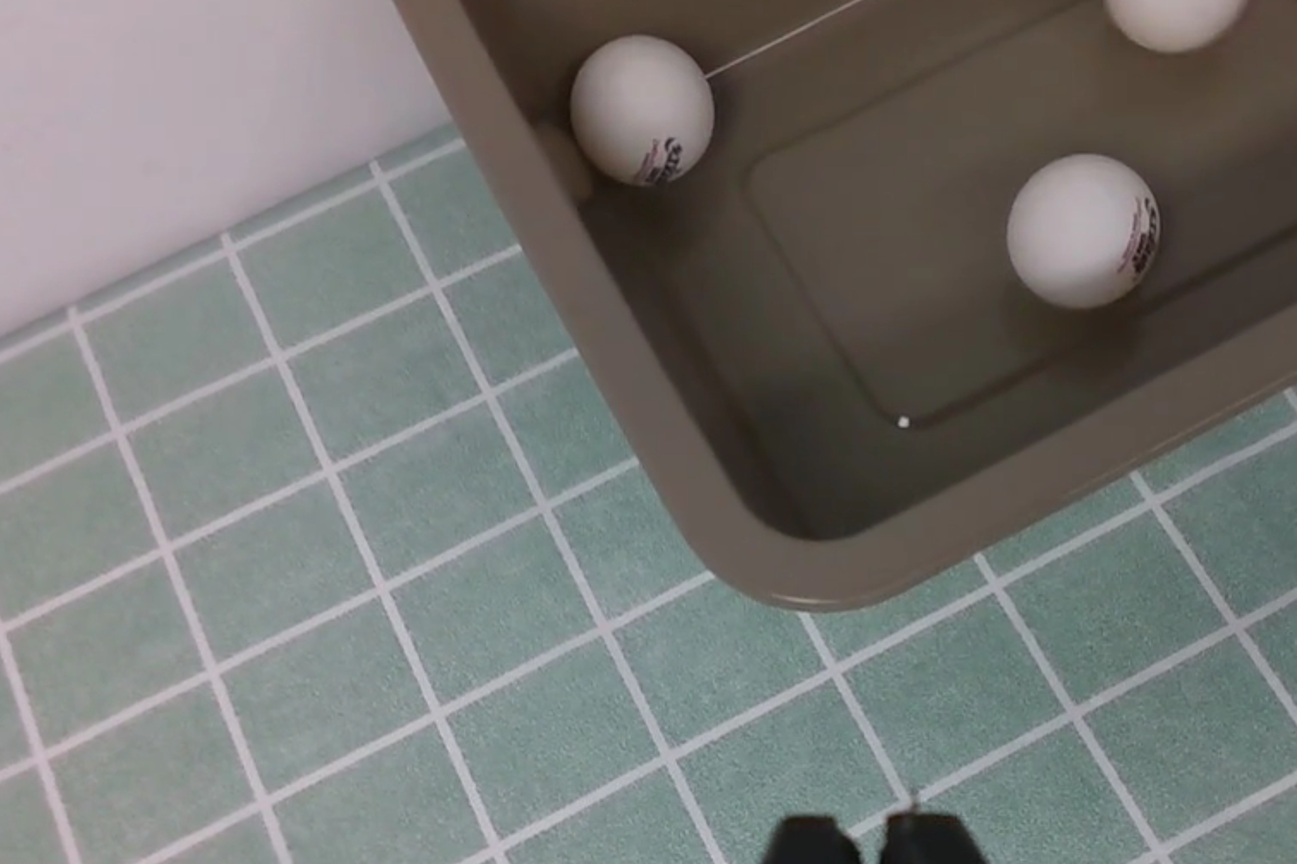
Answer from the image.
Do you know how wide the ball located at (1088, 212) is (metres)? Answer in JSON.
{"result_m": 0.039}

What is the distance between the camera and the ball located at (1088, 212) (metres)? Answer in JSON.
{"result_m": 0.396}

